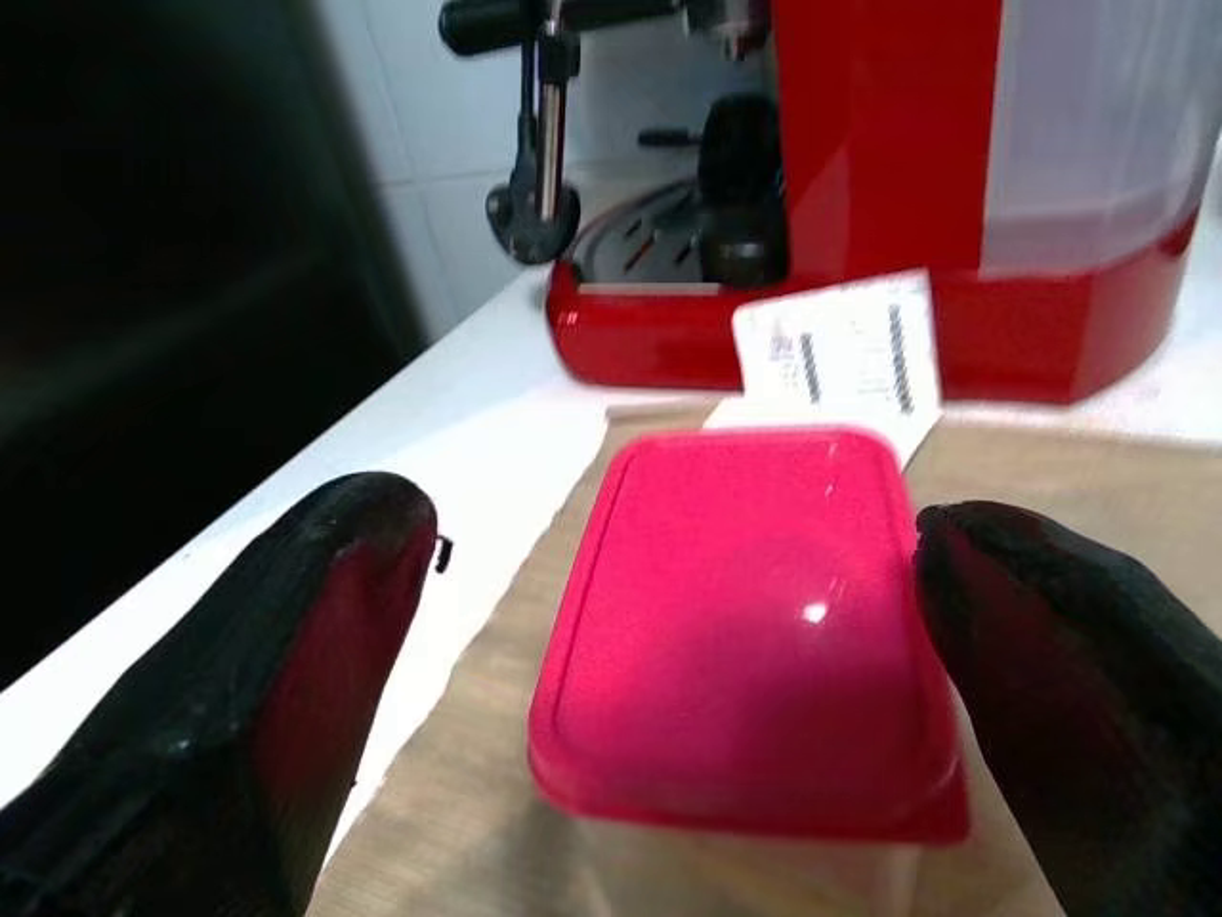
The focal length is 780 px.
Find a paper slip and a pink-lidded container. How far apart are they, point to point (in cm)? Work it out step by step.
Paper slip: at (841, 346), depth ≈ 28.1 cm
Pink-lidded container: at (755, 621), depth ≈ 12.5 cm
Gap in the image plane ≈ 8.9 cm
Depth gap = 28.1 − 12.5 = 15.6 cm
Total distance = √(gap in the image plane² + depth gap²) = √(8.9² + 15.6²) = 18.0 cm
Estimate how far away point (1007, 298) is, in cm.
25.8
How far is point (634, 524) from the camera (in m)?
0.151
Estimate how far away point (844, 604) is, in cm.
12.4
